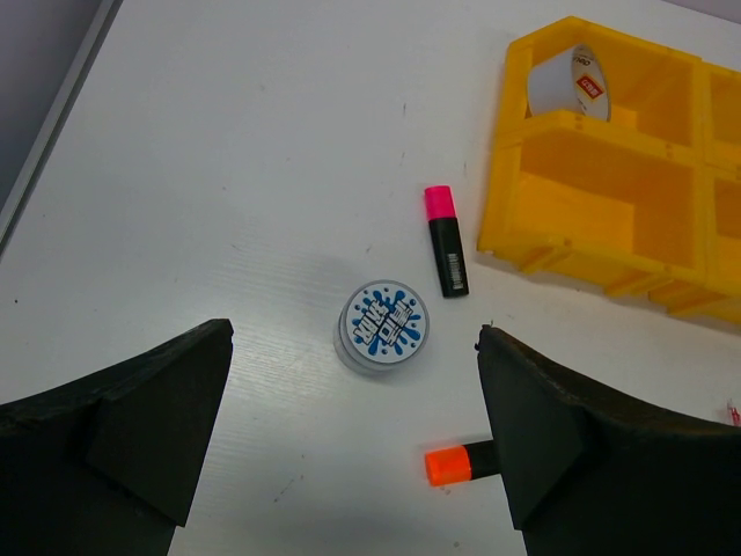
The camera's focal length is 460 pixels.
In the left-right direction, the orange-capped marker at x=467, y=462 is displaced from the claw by 3.2 in right.
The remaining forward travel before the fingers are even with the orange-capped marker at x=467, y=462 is 1.4 in.
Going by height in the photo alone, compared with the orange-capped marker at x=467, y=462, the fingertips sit higher.
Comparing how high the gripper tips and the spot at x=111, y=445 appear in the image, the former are higher.
